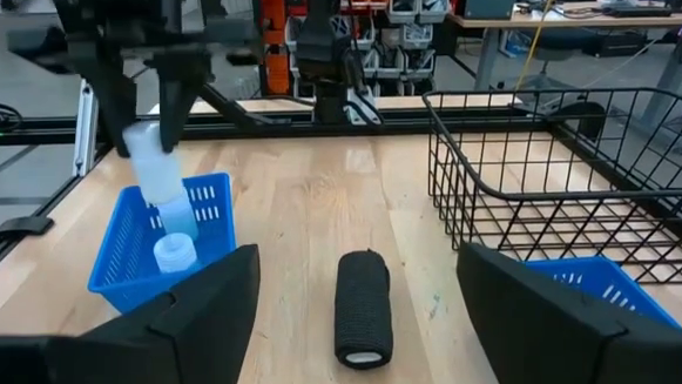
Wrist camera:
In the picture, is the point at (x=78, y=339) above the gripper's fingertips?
no
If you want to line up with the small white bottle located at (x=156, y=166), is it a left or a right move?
left
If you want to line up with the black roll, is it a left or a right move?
right
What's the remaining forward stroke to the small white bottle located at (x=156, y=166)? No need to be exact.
19 cm
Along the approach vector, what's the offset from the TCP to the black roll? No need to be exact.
17 cm
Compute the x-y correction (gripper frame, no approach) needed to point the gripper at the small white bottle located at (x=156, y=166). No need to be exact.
left by 14 cm, then down by 3 cm
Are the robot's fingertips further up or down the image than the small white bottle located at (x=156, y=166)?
down
